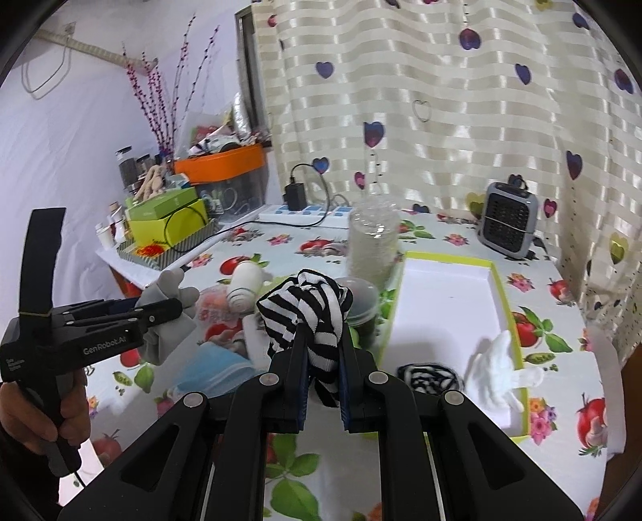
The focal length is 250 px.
Estimate the distance between the camera and pixel (487, 159). Use millimetres. Digits only.
Answer:
427
Estimate the distance between the camera and pixel (136, 143). Use millimetres. Digits only.
Answer:
813
Estimate the distance between the camera and pixel (414, 383). Use millimetres. Digits only.
Answer:
196
Estimate the distance between the camera and pixel (492, 263). Use millimetres. Digits only.
Answer:
319
Estimate the distance between the camera and pixel (216, 153). Use millimetres. Digits only.
Answer:
585
Estimate the distance between the camera and pixel (326, 173). Use millimetres. Digits only.
Answer:
641
Distance from pixel (414, 383) to pixel (326, 173)? Use millimetres. Digits only.
Answer:
580
What depth does the camera see pixel (258, 366) at? Use millimetres. Digits only.
Answer:
243
